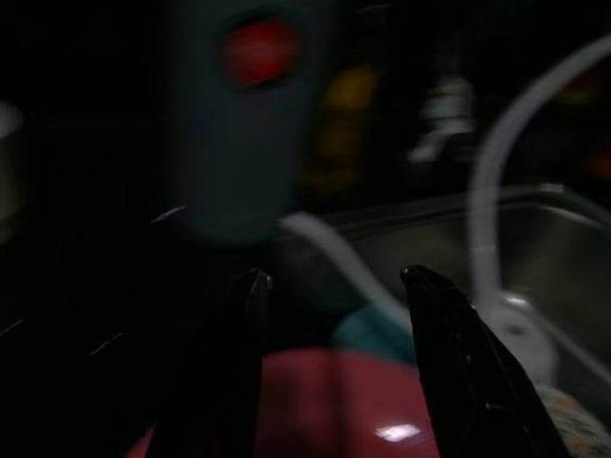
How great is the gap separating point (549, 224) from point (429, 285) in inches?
24.63

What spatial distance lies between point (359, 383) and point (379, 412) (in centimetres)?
1.7

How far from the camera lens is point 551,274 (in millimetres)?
640

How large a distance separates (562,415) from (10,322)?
559 mm

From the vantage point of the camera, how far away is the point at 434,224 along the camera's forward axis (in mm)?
512

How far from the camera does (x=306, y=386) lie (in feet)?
0.71

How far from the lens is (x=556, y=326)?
64.8 centimetres

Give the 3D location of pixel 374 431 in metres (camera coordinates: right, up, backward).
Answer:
(0.035, -0.103, -0.208)

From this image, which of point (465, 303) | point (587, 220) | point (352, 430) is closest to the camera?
point (465, 303)

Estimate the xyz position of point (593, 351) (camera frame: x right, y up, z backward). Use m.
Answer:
(0.435, -0.185, -0.615)

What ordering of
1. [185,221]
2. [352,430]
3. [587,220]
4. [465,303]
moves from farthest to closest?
1. [587,220]
2. [185,221]
3. [352,430]
4. [465,303]

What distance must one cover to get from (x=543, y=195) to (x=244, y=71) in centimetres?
54.5

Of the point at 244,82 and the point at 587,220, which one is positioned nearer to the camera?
the point at 244,82

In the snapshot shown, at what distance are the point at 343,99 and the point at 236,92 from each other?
0.531 ft

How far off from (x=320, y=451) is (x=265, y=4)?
0.25 meters

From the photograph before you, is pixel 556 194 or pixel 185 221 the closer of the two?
pixel 185 221

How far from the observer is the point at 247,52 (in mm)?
262

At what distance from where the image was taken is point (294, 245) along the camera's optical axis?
410 mm

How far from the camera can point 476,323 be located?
80mm

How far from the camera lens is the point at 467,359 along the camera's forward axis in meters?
0.07

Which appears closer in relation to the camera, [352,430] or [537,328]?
[352,430]

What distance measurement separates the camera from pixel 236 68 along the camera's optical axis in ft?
0.88

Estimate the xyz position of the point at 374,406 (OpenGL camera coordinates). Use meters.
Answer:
(0.036, -0.092, -0.212)
